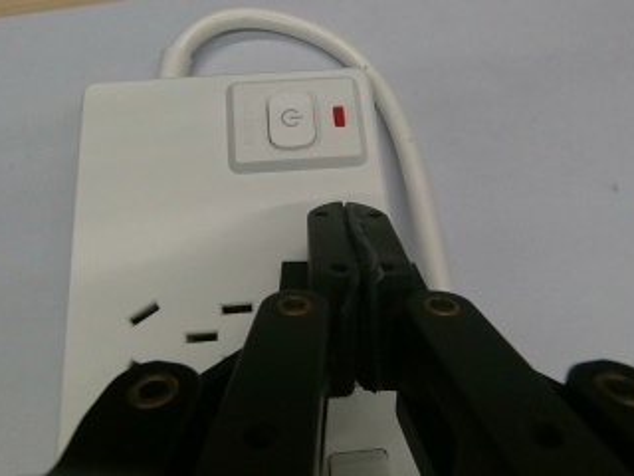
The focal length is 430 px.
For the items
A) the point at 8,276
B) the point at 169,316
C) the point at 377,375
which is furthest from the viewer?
the point at 8,276

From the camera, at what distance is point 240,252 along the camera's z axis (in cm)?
11.4

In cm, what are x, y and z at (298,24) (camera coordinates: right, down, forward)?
(-0.7, -7.9, 15.9)

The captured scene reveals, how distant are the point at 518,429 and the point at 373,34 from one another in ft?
0.50

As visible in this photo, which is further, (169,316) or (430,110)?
(430,110)

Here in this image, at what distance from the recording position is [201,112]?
125 mm

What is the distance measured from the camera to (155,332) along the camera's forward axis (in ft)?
0.35

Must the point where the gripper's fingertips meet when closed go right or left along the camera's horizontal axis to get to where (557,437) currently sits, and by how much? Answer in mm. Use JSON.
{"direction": "right", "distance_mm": 19}

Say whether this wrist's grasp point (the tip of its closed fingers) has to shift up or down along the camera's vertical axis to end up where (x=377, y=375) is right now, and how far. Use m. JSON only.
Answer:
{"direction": "down", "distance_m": 0.024}

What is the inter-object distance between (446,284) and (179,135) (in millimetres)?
89

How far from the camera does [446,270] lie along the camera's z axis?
131mm

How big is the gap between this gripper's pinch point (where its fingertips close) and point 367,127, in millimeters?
38

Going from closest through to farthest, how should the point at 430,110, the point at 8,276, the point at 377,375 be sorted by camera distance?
the point at 377,375, the point at 8,276, the point at 430,110

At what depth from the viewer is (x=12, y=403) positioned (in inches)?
4.85

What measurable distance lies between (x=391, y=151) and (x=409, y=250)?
0.04 meters

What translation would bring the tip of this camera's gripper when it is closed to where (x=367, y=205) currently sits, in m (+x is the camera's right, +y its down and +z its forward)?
(0.005, -0.011, 0.008)

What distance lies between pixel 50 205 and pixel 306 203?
88 millimetres

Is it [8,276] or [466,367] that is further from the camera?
[8,276]

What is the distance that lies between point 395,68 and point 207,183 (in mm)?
88

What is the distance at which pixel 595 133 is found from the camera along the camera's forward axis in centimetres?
15.7

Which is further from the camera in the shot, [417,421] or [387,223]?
[387,223]

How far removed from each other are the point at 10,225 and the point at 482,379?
5.81 inches

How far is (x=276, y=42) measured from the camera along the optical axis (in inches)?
6.36

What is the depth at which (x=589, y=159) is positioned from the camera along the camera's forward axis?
15.4 centimetres

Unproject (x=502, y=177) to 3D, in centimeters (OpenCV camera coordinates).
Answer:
(6.5, -2.1, 15.1)

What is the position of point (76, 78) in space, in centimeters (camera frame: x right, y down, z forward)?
(-8.7, -5.8, 15.4)

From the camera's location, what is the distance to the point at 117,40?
6.29 inches
